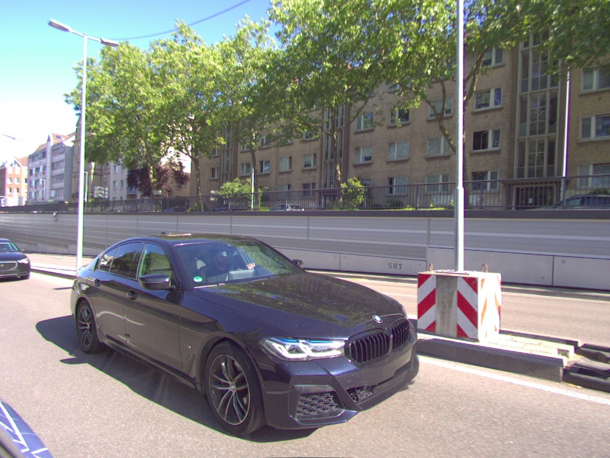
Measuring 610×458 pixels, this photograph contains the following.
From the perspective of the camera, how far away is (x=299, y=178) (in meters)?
37.6

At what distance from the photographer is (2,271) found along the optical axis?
43.3 ft

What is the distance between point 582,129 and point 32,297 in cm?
2734

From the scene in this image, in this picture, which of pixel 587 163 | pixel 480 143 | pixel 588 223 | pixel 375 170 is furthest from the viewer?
pixel 375 170

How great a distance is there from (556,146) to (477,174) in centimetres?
543

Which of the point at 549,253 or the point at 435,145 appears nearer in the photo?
the point at 549,253

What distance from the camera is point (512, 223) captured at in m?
12.1

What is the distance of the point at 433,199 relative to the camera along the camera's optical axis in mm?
28133

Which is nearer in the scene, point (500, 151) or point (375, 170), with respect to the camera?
point (500, 151)

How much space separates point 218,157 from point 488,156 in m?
31.7

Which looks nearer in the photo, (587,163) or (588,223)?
(588,223)

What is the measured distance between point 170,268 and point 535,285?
437 inches

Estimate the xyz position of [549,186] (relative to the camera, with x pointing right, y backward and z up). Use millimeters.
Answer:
(14960, -23081, 2537)

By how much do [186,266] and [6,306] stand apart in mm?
5510

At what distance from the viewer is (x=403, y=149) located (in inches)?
1182

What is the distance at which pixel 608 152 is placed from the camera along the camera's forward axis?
69.7 feet

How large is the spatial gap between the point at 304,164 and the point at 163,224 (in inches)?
603

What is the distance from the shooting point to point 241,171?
44141 millimetres

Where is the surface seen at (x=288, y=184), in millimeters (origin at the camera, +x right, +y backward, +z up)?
(-1689, -38690, 4380)

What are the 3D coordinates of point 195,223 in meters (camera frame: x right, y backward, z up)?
(-6.99, -24.48, 0.37)

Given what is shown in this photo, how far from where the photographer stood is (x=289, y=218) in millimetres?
18831

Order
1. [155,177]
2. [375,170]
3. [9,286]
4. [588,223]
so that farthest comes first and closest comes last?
[155,177] → [375,170] → [9,286] → [588,223]

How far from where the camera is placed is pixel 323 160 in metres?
35.2
